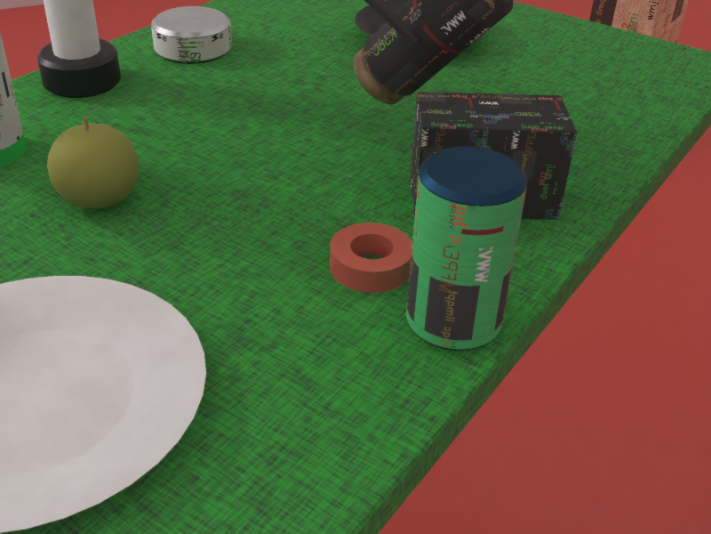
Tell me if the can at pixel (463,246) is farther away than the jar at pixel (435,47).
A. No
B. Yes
A. No
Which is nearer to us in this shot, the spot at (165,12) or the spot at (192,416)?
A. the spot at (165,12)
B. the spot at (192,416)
B. the spot at (192,416)
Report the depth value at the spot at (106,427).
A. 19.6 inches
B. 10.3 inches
A. 19.6 inches
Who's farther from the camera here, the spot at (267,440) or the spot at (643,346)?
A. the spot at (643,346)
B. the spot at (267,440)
A. the spot at (643,346)
